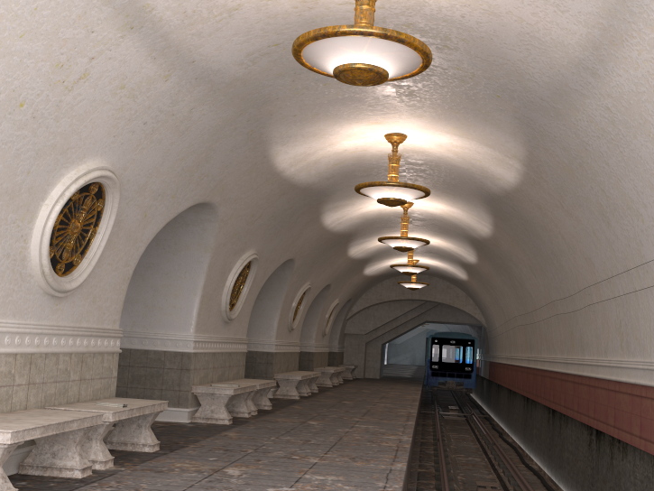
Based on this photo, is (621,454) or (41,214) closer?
(41,214)

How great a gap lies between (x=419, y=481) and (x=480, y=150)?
6.13 meters

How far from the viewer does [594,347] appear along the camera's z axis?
1081cm

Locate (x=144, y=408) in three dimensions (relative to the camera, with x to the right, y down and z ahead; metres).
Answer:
(-1.75, 1.57, 7.76)

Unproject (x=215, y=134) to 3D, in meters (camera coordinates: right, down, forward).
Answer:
(-1.17, -1.17, 8.51)

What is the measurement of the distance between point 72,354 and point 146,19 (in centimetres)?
327

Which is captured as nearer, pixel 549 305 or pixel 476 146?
pixel 476 146

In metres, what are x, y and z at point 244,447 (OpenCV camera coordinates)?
(-0.92, 2.25, 8.91)

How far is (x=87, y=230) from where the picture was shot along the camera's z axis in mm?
7644

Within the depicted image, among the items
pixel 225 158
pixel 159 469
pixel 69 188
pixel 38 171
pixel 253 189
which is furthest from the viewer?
pixel 253 189

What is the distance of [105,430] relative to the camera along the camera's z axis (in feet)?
23.1

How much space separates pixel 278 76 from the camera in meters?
7.96

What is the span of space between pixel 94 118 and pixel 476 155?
5.63 metres

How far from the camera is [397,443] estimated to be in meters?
10.0

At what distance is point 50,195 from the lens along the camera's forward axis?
21.6ft

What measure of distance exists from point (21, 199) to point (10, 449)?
74.6 inches

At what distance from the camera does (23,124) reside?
228 inches

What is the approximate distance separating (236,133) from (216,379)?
505cm

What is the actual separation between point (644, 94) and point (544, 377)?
10468mm

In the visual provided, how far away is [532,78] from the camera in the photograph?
7174 mm

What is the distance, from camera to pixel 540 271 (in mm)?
13666

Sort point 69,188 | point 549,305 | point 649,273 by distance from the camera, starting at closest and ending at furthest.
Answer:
point 69,188, point 649,273, point 549,305

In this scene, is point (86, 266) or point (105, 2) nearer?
point (105, 2)
